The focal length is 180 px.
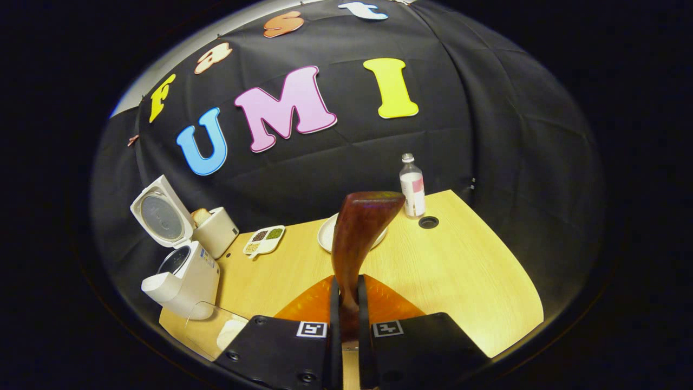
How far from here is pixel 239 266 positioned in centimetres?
45.8

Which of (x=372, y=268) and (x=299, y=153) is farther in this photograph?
(x=299, y=153)

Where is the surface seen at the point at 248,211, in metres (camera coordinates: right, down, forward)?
(-0.465, 0.067, 0.731)

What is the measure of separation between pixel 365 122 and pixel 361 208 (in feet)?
1.85

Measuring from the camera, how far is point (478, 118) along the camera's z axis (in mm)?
482

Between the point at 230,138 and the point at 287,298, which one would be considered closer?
the point at 287,298

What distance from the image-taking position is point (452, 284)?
23.0 cm

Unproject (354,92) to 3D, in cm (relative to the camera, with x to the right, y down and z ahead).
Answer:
(2.9, -42.2, 49.9)

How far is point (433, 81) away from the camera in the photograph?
46.2 cm

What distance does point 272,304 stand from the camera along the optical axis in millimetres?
302

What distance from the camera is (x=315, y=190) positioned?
0.68 metres

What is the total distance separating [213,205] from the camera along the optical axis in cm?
69.8

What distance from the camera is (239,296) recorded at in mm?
330

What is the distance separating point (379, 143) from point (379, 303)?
588 millimetres

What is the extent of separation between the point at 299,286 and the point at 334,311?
32.1 centimetres

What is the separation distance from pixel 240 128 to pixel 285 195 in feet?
1.25

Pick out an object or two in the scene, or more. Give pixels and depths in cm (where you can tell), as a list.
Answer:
- bottle (412, 187): 39.6 cm
- rice cooker (181, 277)
- plate (329, 234)
- divided dish (263, 239): 56.4 cm
